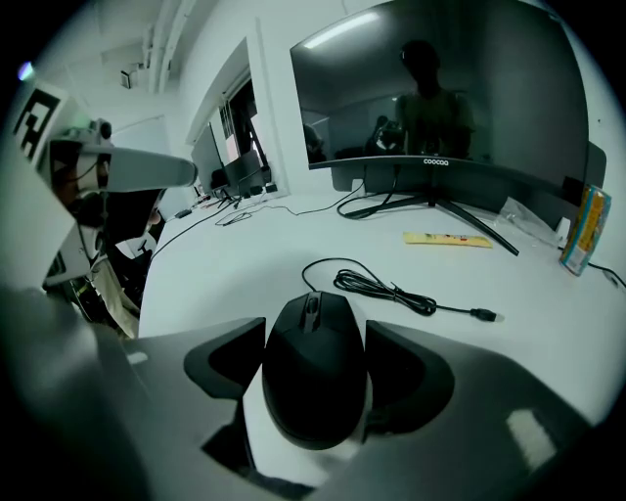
**Question:** How far away does the white table seen at (244, 263) sit from the point where this was shot?
**Answer:** roughly 0.223 m

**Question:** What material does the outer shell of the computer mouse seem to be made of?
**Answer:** Plastic

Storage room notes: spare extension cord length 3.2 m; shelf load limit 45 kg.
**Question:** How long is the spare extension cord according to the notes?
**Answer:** The spare extension cord is 3.2 m long.

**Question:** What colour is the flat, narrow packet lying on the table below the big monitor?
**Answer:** The packet is yellow.

**Question:** Please tell me the depth of the black computer mouse seen at (319, 368) as seen from the camera.
**Answer:** roughly 0.072 m

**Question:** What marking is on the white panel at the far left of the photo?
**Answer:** A black-and-white square marker pattern

